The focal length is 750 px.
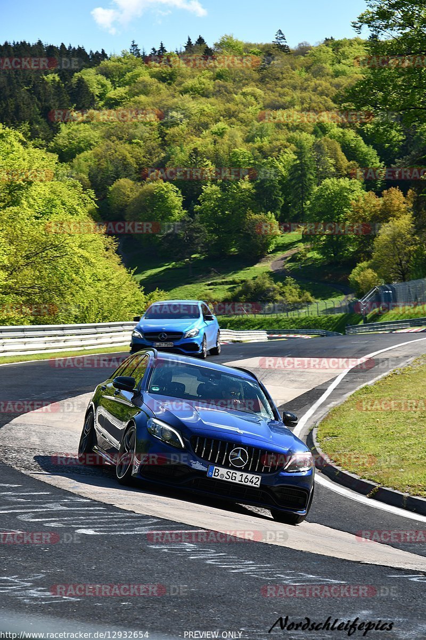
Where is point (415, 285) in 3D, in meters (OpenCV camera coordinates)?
(14.66, -2.53, 54.31)

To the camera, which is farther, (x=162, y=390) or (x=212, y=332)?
(x=212, y=332)

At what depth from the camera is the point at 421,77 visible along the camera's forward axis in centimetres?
3256

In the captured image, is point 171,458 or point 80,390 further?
point 80,390

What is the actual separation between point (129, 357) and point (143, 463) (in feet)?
9.32

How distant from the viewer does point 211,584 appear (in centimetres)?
491

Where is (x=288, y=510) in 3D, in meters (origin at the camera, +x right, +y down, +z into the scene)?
(0.81, 2.02, 7.95)

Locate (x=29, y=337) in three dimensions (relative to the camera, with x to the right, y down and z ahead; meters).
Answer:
(-6.64, 0.65, 27.08)

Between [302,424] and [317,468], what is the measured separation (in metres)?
3.55

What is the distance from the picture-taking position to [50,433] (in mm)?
11477

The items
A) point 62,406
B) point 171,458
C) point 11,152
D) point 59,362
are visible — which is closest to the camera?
point 171,458

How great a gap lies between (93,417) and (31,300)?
35.5m

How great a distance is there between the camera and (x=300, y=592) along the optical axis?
4.93 m

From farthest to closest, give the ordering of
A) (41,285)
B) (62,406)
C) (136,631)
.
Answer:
(41,285), (62,406), (136,631)

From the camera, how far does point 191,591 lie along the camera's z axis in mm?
4695

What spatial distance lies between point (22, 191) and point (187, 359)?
138 ft

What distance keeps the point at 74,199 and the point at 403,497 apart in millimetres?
56072

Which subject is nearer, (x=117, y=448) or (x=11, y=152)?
(x=117, y=448)

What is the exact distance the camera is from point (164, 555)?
554 centimetres

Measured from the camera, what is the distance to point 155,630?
12.9ft

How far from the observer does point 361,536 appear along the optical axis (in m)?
7.79

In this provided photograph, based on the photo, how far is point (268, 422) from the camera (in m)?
8.83

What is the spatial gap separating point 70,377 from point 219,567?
14180 mm
